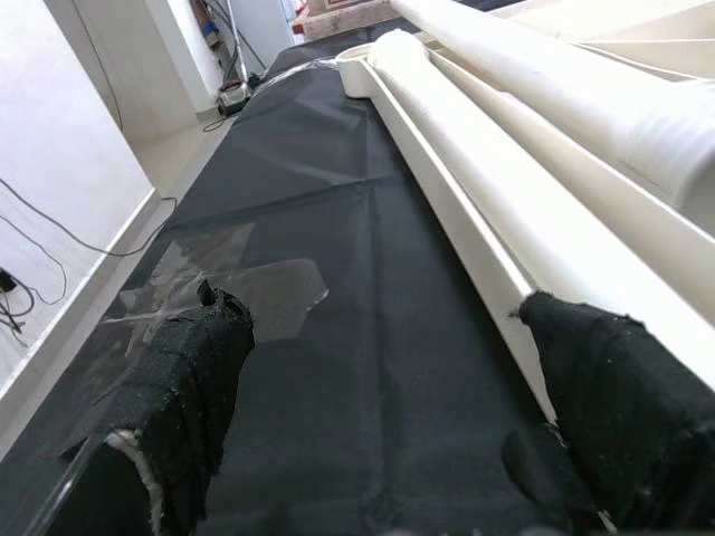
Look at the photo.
> How far are the point at (177, 214) and the point at (441, 350) from each other? (in mm)
Just about 225 mm.
> So how far away from us is the point at (207, 344) in this picture? (in mm)
About 80 mm.
> How far back from the lens is the point at (468, 402)? (in mm)
144 mm from the camera.
> The point at (441, 350) and the point at (467, 424): which one is nearer to the camera?
The point at (467, 424) is nearer.
